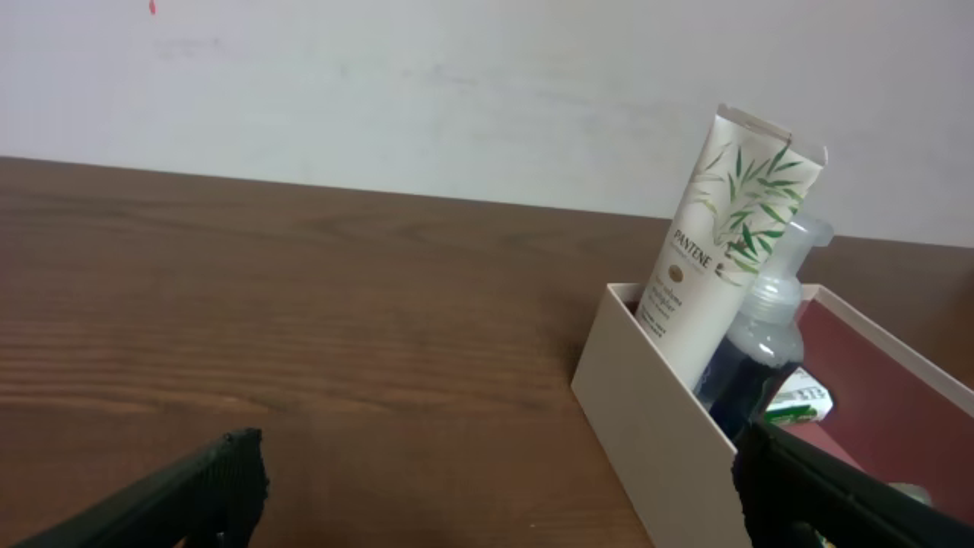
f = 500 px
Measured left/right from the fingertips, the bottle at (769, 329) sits sixteen centimetres right.
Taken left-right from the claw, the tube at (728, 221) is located twelve centimetres right.
